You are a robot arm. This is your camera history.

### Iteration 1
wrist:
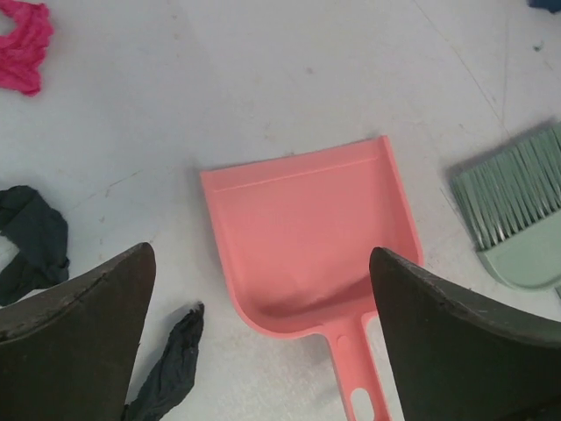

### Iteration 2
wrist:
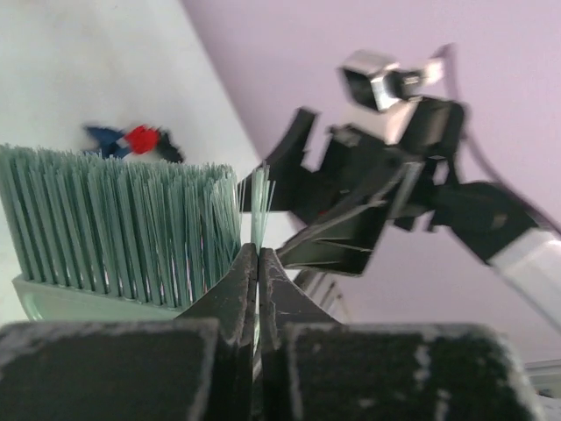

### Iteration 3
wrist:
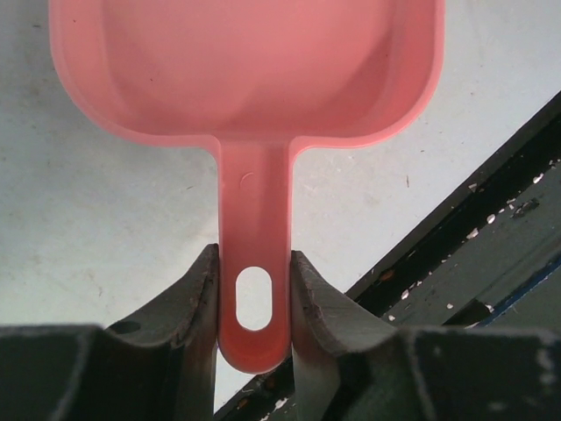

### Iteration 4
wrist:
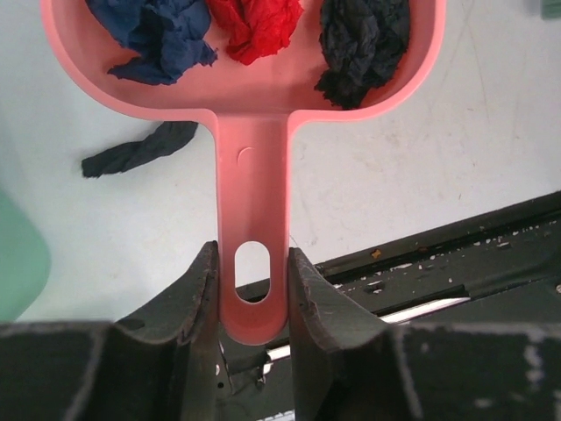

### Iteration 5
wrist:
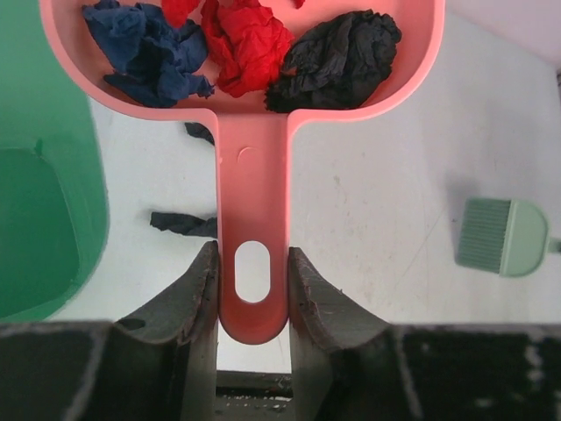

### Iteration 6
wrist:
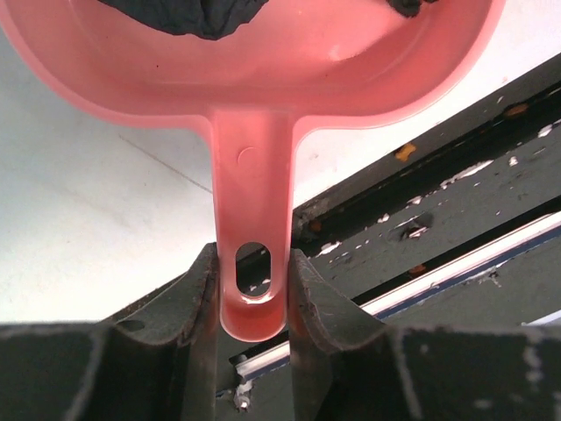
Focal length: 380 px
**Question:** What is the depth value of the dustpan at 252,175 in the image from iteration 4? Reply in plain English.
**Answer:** Approximately 5.2 inches.

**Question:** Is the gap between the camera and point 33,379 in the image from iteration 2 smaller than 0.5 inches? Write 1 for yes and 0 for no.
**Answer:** 0

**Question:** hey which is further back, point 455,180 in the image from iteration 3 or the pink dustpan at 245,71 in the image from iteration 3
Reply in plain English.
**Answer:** Point 455,180 in the image from iteration 3 is farther.

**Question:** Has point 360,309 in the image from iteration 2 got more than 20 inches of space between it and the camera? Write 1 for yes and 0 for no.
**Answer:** 1

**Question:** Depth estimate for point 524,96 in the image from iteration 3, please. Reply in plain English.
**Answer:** It's roughly 8.0 inches from the lens.

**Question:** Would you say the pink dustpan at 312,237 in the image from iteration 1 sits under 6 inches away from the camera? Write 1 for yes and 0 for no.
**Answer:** 0

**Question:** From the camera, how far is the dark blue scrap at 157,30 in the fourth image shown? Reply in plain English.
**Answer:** 5.5 inches from the camera.

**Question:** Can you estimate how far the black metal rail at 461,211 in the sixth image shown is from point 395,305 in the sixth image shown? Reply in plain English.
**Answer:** ~2.5 inches

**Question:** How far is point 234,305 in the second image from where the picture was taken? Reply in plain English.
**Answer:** It's roughly 3.5 inches from the lens.

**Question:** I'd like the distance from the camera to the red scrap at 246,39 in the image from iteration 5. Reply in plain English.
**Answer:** The depth is 5.6 inches.

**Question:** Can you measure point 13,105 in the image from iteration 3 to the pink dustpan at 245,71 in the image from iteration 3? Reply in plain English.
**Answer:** I get 4.2 inches.

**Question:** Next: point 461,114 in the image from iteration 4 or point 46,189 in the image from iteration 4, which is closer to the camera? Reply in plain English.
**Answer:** Point 46,189 in the image from iteration 4 is nearer the lens.

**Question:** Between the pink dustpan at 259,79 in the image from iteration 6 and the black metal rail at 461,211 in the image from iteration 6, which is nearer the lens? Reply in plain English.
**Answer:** The pink dustpan is in front.

